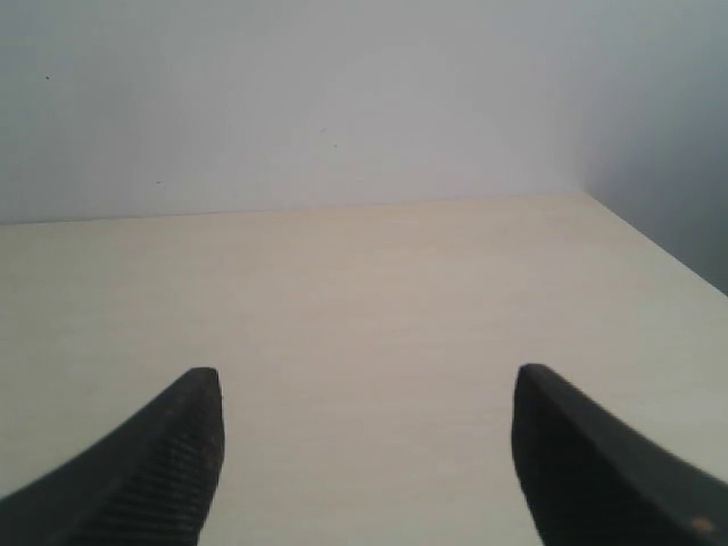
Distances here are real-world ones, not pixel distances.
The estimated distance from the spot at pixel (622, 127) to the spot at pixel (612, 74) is 72 millimetres.
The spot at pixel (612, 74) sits 654 millimetres from the camera.
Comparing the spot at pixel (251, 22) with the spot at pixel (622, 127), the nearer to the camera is the spot at pixel (251, 22).
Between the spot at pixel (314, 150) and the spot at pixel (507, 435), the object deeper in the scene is the spot at pixel (314, 150).
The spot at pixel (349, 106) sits 637 millimetres from the camera.
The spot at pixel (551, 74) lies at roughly 646 millimetres from the camera.
